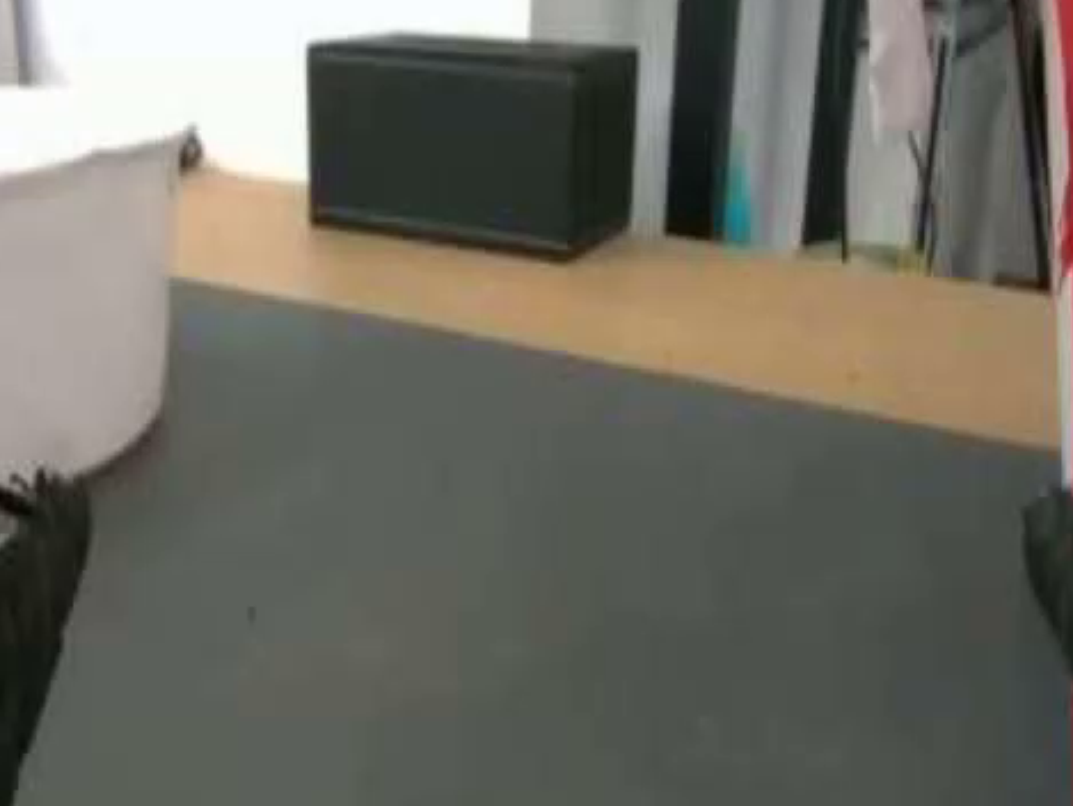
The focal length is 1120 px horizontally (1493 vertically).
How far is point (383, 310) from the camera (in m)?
0.64
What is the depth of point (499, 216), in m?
0.74
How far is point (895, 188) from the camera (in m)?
1.78
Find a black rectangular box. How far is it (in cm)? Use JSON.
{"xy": [447, 140], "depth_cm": 74.4}
